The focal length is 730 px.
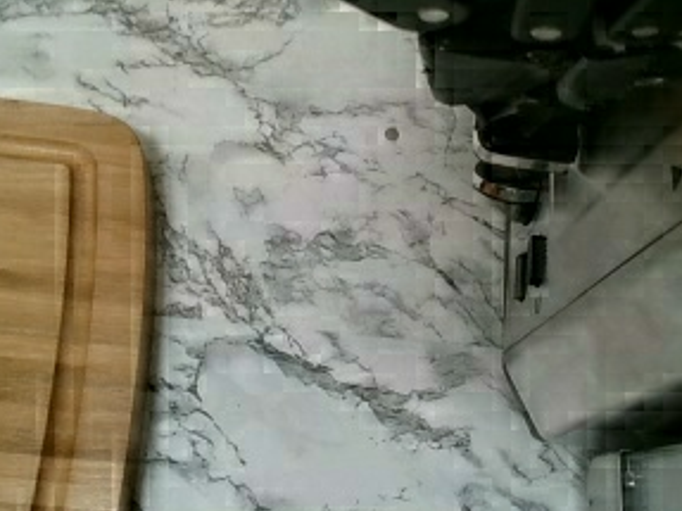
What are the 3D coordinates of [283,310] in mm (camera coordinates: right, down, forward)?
(-21, 20, 274)

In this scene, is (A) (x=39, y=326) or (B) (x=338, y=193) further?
(B) (x=338, y=193)

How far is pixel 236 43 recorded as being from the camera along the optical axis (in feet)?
1.024

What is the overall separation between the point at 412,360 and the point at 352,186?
0.240 feet

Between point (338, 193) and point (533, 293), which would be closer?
point (533, 293)

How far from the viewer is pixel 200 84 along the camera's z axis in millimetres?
304

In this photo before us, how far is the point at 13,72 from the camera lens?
301mm

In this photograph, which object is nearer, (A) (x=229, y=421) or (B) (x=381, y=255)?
(A) (x=229, y=421)

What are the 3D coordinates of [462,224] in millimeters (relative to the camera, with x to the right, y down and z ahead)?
(48, -12, 290)

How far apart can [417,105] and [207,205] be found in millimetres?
96

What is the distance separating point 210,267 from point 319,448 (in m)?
0.078

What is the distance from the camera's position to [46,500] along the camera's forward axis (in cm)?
23.0

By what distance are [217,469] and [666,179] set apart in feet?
0.579

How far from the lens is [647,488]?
18.8 centimetres

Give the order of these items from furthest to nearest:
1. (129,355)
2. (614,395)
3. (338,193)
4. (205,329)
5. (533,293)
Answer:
(338,193)
(205,329)
(129,355)
(533,293)
(614,395)

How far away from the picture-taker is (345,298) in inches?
10.89

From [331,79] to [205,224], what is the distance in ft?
0.271

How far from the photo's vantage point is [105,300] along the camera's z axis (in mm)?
252

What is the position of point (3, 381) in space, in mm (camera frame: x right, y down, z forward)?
(-107, 40, 240)

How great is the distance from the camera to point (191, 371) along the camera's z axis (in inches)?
10.37

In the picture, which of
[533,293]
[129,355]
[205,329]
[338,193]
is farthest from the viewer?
[338,193]

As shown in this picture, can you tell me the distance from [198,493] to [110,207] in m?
0.103

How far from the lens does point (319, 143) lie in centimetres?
29.8
